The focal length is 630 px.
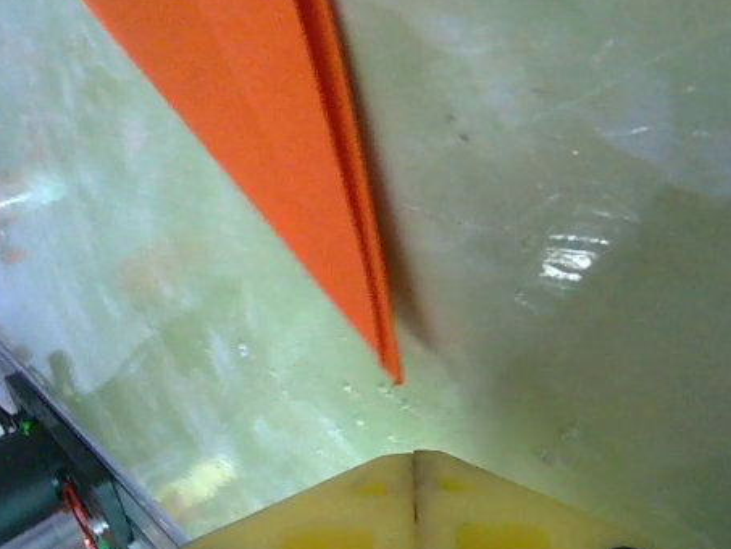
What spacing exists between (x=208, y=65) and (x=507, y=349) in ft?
0.229

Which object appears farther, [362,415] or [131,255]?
[131,255]

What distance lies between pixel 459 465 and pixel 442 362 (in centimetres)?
1.6

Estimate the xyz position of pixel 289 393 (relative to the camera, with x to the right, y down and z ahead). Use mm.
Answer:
(-16, 26, 141)

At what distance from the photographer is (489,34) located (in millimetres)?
66

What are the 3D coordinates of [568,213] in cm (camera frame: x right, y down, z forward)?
(2.2, -0.7, 6.8)

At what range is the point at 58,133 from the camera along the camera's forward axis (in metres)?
0.195

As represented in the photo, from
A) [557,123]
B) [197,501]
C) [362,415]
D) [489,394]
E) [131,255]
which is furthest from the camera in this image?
[197,501]

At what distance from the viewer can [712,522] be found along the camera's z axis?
70 millimetres

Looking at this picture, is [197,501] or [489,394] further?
[197,501]

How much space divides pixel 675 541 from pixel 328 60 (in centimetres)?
7.5

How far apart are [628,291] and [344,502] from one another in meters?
0.041

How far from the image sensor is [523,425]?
87 millimetres

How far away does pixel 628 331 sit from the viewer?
0.223 feet

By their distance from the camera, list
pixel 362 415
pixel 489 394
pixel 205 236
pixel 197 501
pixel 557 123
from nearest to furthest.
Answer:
pixel 557 123 < pixel 489 394 < pixel 362 415 < pixel 205 236 < pixel 197 501

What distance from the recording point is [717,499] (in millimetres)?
68

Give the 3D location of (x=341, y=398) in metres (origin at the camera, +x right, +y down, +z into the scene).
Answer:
(-0.005, 0.024, 0.124)

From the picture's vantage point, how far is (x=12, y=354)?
50.4 centimetres

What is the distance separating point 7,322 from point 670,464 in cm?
46.3

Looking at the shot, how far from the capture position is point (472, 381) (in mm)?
92

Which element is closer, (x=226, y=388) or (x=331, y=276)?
(x=331, y=276)

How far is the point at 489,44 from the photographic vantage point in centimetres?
6.7

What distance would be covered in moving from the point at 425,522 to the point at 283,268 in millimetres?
62
